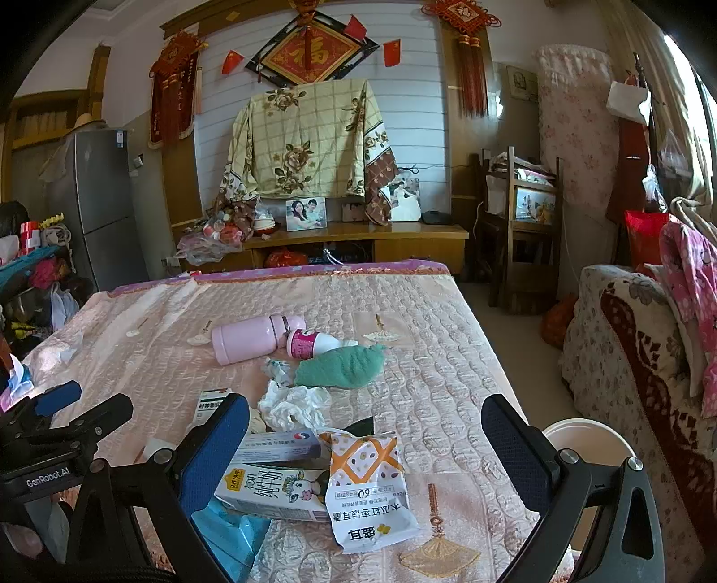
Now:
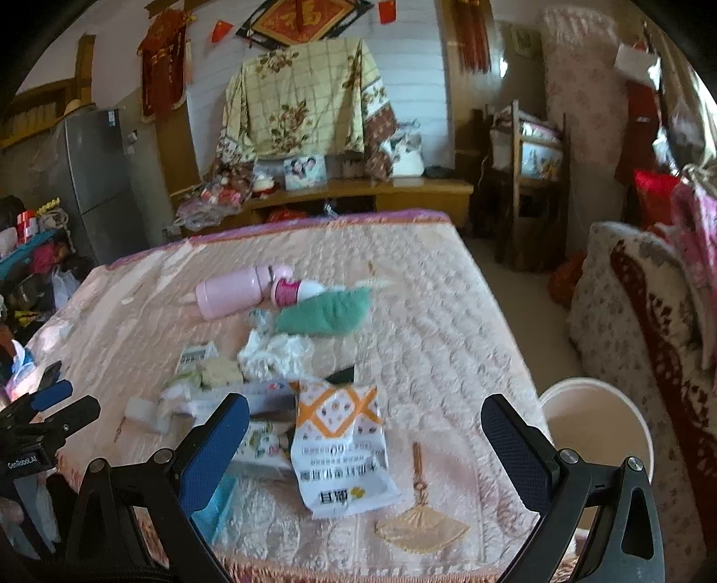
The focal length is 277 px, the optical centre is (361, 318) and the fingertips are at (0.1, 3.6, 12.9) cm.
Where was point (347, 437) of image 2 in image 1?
[372, 482]
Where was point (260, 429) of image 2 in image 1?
[292, 477]
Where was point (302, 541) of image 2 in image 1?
[333, 574]
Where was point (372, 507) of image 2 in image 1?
[396, 541]
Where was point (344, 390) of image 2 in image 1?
[370, 441]
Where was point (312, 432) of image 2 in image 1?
[343, 479]
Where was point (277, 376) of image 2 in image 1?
[299, 426]
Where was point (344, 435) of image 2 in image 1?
[370, 480]
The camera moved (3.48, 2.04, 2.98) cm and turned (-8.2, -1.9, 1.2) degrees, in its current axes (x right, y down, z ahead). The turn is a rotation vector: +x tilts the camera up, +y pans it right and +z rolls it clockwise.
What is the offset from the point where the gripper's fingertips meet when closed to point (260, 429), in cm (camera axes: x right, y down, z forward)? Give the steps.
Same point in image 1: (292, 477)
Lens distortion: significant, but it mostly cancels in the depth
Without the rotation = (292, 477) rotated by (8.2, 1.9, -1.2) degrees = (309, 428)
Disparity in x = 309 − 260 = 49 px
Pixels from centre = 309 − 361 = -52 px
Depth = (focal length × move right − pixels from centre × move ahead) ÷ disparity = (277 × 3.48 − (-52) × 2.98) ÷ 49 = (963.96 − (-154.96)) ÷ 49 = 1118.92 ÷ 49 = 22.8 cm
Right of the camera ≈ -9.3 cm
Down from the camera ≈ 10.3 cm
Offset = (right, down, depth) − fingertips = (-9.3, 10.3, 22.8) − (0.1, 3.6, 12.9) = (-9.4, 6.7, 9.9) cm
Between the fingers? no
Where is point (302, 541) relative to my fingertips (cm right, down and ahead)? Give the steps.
Same point in image 1: (333, 574)
Lens distortion: too large to triangulate
Estimated depth ≈ 16.9 cm
Right of the camera ≈ -4.8 cm
Down from the camera ≈ 18.3 cm
Offset = (right, down, depth) − fingertips = (-4.8, 18.3, 16.9) − (0.1, 3.6, 12.9) = (-4.9, 14.7, 4.0) cm
Between the fingers? no
